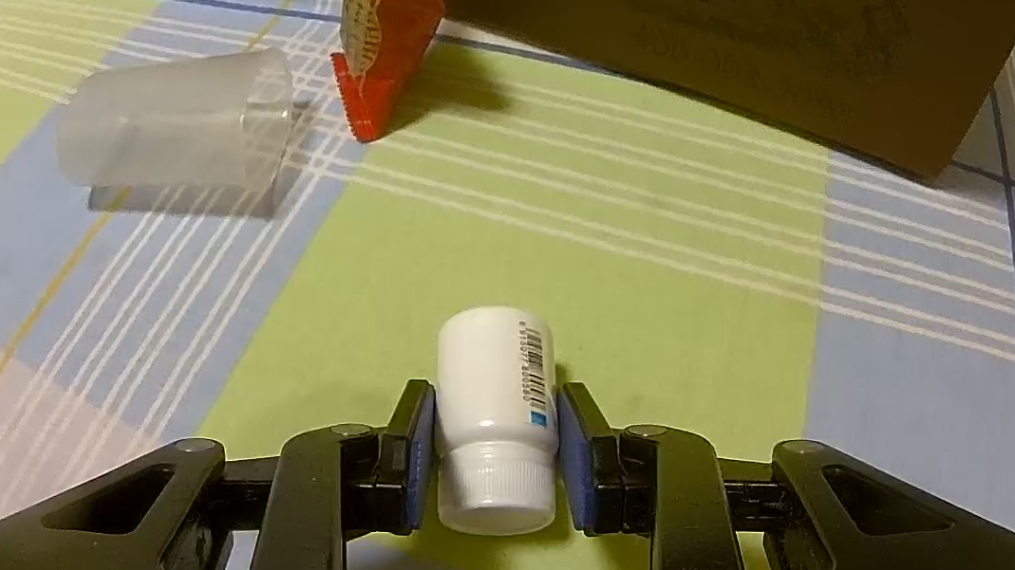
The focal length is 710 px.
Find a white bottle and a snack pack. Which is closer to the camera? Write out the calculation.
White bottle: at (498, 436), depth ≈ 12.7 cm
Snack pack: at (393, 4), depth ≈ 20.9 cm
Comparison: 12.7 < 20.9
Closer to the camera: white bottle
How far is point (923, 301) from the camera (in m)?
0.188
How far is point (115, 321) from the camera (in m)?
0.190
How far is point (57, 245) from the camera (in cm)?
20.8
